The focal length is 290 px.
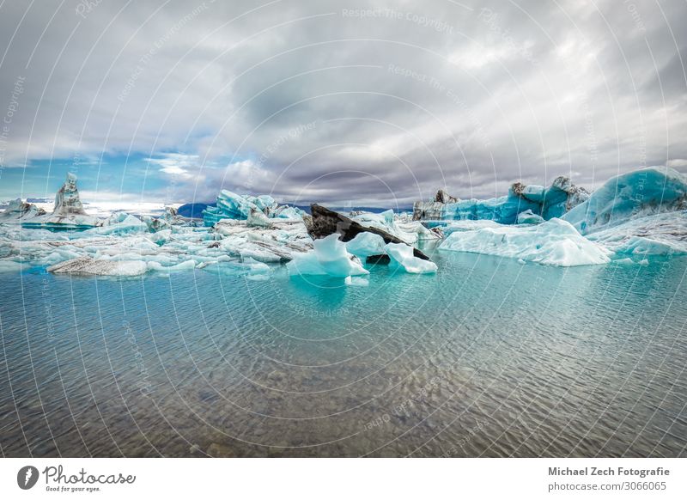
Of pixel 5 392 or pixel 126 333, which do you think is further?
pixel 126 333

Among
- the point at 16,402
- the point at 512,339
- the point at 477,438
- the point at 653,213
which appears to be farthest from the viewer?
the point at 653,213

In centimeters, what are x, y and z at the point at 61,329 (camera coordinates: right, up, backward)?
(-964, -271, -977)

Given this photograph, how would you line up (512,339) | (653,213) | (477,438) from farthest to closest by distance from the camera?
(653,213) → (512,339) → (477,438)

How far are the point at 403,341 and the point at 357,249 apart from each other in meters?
19.2

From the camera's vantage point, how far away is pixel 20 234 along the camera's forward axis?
34.9 m

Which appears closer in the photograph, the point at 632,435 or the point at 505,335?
the point at 632,435

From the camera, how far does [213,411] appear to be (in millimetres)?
5629

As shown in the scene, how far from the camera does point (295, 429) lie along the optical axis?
516 cm

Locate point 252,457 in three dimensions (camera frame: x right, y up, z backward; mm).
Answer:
(-1449, -3316, -4574)

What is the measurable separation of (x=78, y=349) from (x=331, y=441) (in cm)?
830

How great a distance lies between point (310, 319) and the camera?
11297mm

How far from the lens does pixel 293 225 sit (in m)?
51.6

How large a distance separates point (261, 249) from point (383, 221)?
48.7 feet

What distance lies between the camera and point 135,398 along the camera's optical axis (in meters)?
6.01

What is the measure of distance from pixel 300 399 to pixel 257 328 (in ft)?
15.4

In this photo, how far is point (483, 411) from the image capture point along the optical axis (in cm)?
564

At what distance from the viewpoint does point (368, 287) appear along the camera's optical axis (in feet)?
57.0

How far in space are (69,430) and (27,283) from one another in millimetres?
17890

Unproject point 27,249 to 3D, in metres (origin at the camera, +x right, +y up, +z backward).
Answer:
(-28.47, 0.04, -25.73)

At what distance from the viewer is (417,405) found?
231 inches

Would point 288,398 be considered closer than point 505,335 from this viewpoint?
Yes

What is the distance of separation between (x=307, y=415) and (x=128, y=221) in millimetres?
53880
